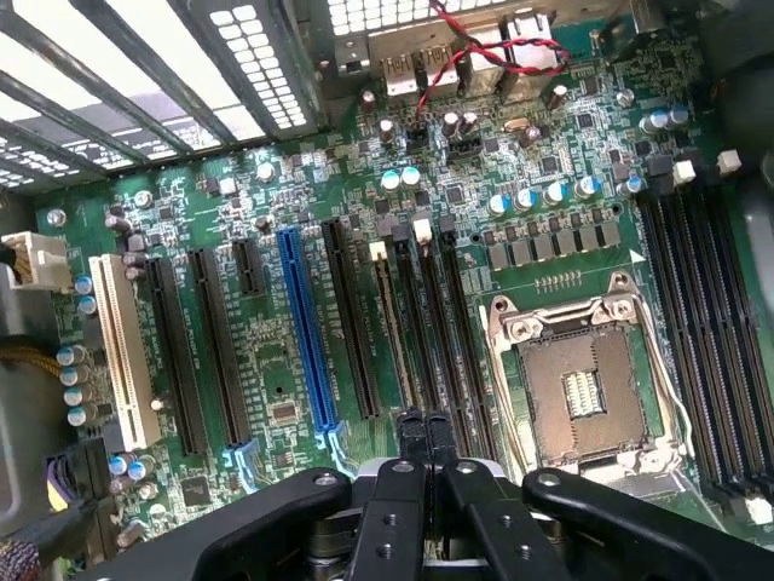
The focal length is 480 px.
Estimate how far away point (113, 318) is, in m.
0.205
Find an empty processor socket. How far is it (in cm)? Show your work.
Position in the image: (581, 395)
Edge pixels: (571, 334), (595, 459)
Size in pixels = √((595 - 571)² + (459 - 334)²) = 127 px
True size ≈ 5.7 cm
Distance from the camera = focal length · true size / size in pixels = 480 · 5.7 / 127 = 21.5 cm
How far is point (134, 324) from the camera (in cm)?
21.3
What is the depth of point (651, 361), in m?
0.214
